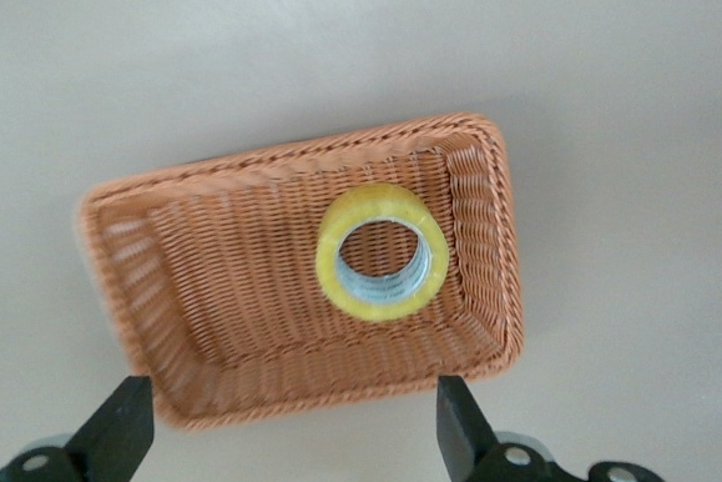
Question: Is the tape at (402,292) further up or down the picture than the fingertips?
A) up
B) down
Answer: A

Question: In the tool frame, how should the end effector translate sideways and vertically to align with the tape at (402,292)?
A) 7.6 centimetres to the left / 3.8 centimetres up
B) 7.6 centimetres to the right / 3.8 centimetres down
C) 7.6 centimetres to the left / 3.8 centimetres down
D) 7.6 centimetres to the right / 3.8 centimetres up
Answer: B

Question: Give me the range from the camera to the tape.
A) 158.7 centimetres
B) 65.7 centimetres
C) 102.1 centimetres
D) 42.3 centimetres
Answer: D

